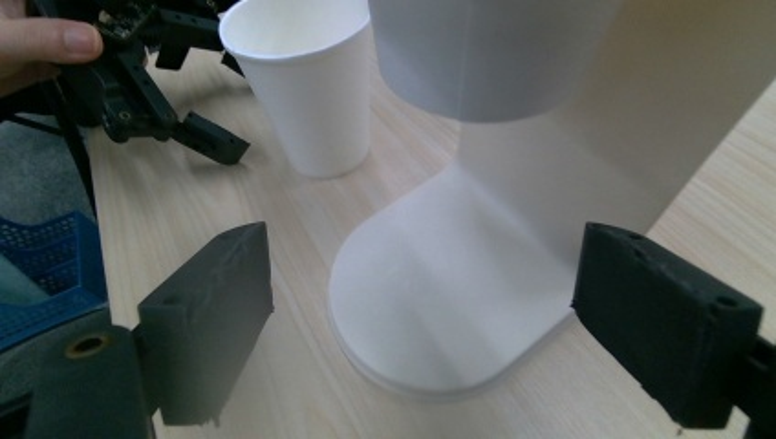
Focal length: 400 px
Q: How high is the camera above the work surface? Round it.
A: The camera is at 19 centimeters.
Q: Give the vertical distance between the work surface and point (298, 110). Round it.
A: Its height is 6 centimeters.
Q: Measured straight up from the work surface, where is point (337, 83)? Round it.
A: It's 7 centimeters up.
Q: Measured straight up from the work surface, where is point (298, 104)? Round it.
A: Its height is 6 centimeters.
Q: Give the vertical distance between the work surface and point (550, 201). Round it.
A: It's 4 centimeters up.
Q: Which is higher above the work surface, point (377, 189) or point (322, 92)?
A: Point (322, 92) is higher.
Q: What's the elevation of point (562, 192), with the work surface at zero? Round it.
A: Its height is 5 centimeters.
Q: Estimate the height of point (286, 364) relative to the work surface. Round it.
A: It's 0 centimeters up.
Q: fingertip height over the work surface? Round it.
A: I'd estimate 9 centimeters.
